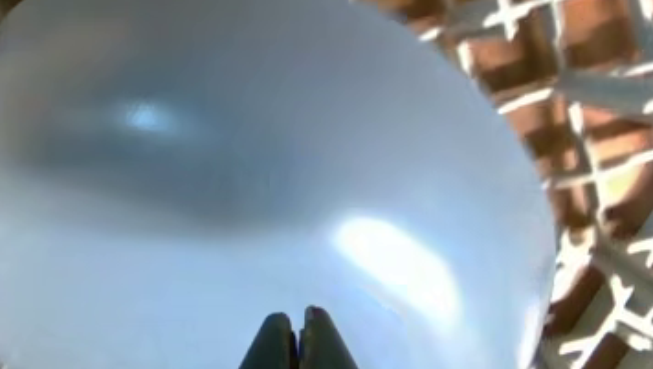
Query: What depth does the camera see the surface at [575, 234] at? No need to be exact. Tell me briefly.
Result: The distance from the camera to the surface at [575, 234] is 27 cm.
Query: Quick one: depth of the dark-blue bowl @ [237, 184]? No need to be exact. Tell me briefly.
Result: The dark-blue bowl @ [237, 184] has a depth from the camera of 13 cm.
Query: What depth does the camera see the surface at [362, 162] at? No need to be exact. Tell me briefly.
Result: The camera sees the surface at [362, 162] at a depth of 13 cm.
Query: distance camera the surface at [123, 26]
No need to be exact. Tell me briefly.
Result: Measured from the camera, the surface at [123, 26] is 14 cm away.
Query: How far does the camera sit from the surface at [268, 301]? No need to be exact. Tell me briefly.
Result: In this image, the depth of the surface at [268, 301] is roughly 15 cm.
Query: Can you estimate how far the dark-blue bowl @ [237, 184] is from the surface at [123, 26]? No need to be exact. Tell me briefly.
Result: Going straight from the surface at [123, 26] to the dark-blue bowl @ [237, 184] covers 5 cm.
Query: is the camera less than 20 cm away from the surface at [158, 87]
True or false?
Result: true
Query: camera to the surface at [452, 171] distance pls
No need to be exact. Tell me briefly.
Result: Relative to the camera, the surface at [452, 171] sits at a depth of 14 cm.
